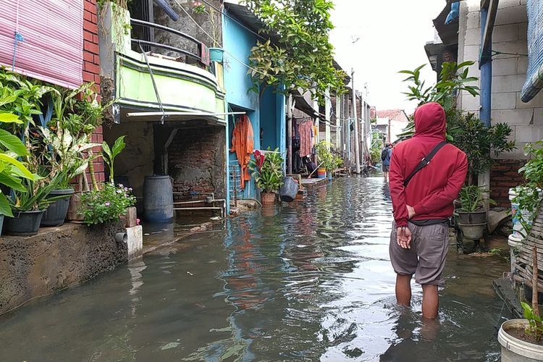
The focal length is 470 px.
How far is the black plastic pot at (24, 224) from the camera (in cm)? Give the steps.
Endpoints: (3, 222), (41, 222)
Actual span ≈ 35.8 cm
Span in the image = 41 - 3 = 38 px
Depth = focal length · actual span / span in the image = 470 · 35.8 / 38 = 442.8 cm
